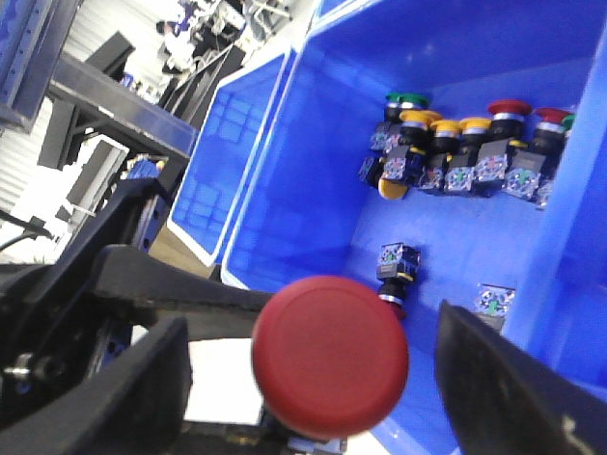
Q1. From the camera, how far is the spot at (531, 29)?
A1. 397 mm

Q2. Compute the depth of the spot at (431, 203) in camera coordinates.
A2. 529 mm

Q3. how much behind the spot at (475, 432) is the spot at (510, 132)
A3. 332 mm

Q4. Check which of the spot at (265, 245) and the spot at (400, 261) is farther from the camera.
A4. the spot at (265, 245)

